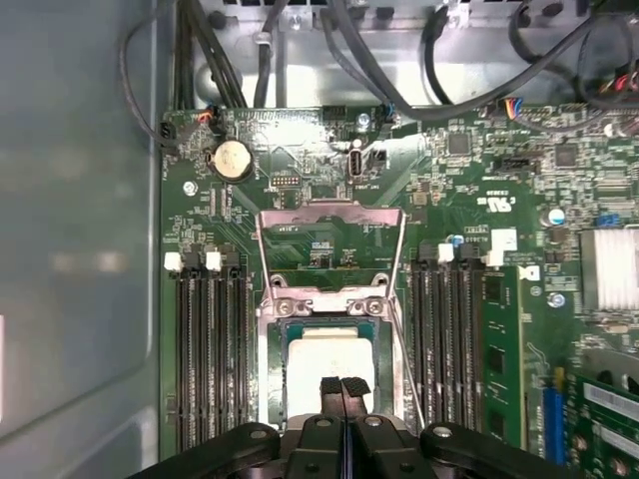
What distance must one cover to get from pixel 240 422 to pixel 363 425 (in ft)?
0.372

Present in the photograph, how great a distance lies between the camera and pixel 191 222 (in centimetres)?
21.4

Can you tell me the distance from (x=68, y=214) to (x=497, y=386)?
19.8cm

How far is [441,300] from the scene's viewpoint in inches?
8.17

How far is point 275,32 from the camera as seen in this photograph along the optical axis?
0.234 m

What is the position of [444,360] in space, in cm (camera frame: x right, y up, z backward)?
(6.7, -6.1, -20.6)

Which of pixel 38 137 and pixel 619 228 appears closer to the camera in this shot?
pixel 38 137

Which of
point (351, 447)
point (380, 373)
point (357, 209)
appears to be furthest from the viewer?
point (380, 373)

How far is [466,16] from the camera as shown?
23.1 cm

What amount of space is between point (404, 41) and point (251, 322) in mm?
185

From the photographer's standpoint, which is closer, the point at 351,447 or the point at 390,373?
the point at 351,447

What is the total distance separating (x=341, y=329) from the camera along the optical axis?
20.3cm

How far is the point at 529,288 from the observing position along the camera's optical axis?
0.210 meters

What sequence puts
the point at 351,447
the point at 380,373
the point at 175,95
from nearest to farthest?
the point at 351,447, the point at 380,373, the point at 175,95

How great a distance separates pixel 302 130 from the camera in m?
0.216

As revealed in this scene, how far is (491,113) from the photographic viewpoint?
8.51 inches

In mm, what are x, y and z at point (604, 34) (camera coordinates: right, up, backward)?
(166, 121, -227)

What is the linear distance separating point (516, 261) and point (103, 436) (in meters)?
0.212

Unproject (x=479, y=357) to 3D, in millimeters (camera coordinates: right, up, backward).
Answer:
(84, -59, -203)

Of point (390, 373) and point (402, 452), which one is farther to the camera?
point (390, 373)

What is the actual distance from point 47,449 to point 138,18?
0.630 feet

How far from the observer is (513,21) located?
0.683ft

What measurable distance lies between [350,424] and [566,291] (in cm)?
15.5
